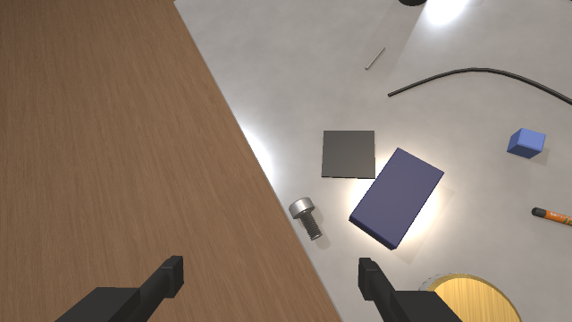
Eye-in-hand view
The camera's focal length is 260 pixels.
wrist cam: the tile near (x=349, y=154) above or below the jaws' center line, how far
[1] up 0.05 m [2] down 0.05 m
1
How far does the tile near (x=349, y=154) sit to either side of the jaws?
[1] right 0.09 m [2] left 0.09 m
1
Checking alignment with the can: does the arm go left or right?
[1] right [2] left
1
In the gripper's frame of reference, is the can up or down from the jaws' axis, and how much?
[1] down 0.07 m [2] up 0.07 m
1
